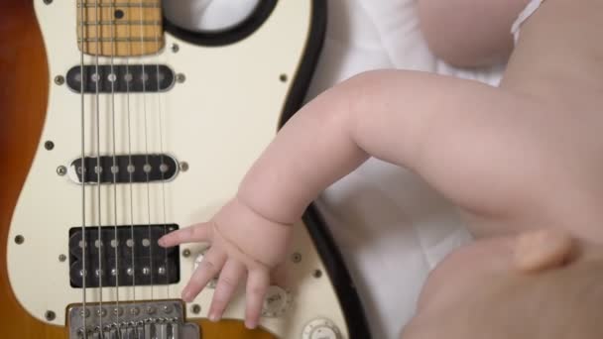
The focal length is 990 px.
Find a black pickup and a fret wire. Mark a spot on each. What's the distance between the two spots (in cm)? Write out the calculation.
Black pickup: at (127, 255), depth ≈ 63.3 cm
Fret wire: at (123, 23), depth ≈ 65.6 cm
Offset across the image ≈ 15.2 cm
Depth offset = 65.6 - 63.3 = 2.3 cm
Distance = √(offset across the image² + depth offset²) = √(15.2² + 2.3²) = 15.4 cm
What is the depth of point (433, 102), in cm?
55.8
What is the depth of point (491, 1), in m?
0.643
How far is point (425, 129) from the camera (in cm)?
55.5
